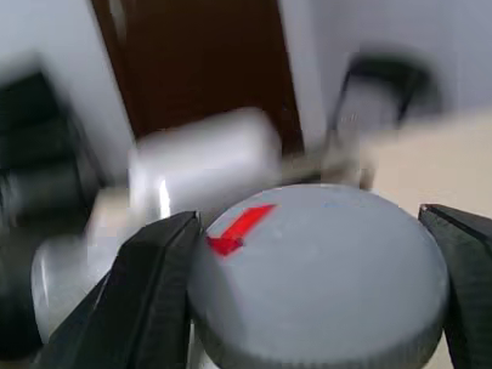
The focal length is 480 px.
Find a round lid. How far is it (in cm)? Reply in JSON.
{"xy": [321, 285], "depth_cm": 8.0}
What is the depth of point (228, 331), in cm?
7.6
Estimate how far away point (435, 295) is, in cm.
8.0
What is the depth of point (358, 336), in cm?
7.3
